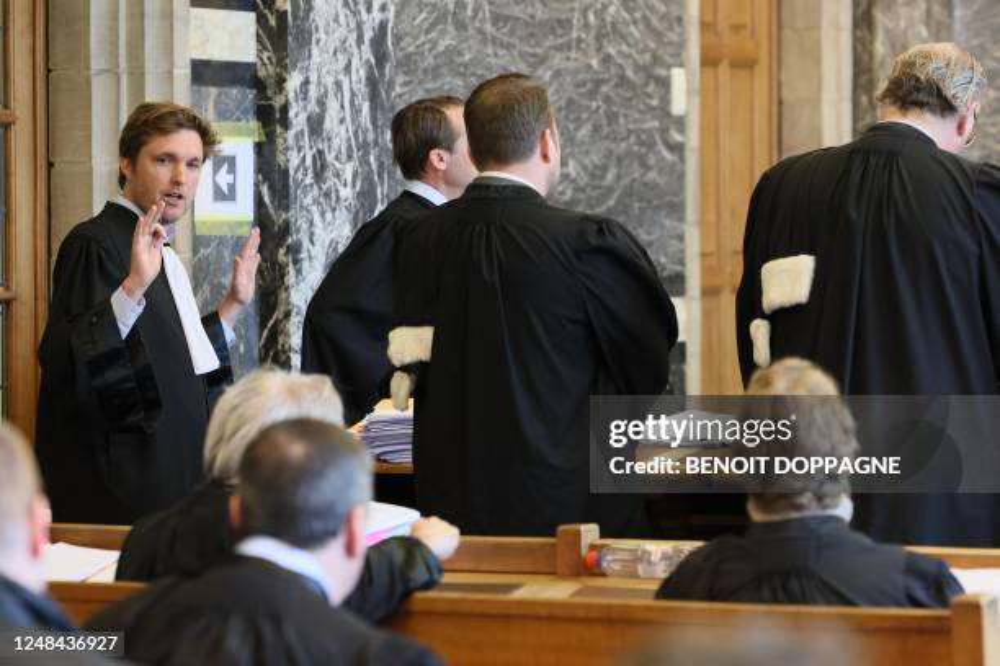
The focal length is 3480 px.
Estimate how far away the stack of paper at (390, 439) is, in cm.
1064.9
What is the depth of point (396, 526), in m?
7.28
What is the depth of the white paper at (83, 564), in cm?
744.1
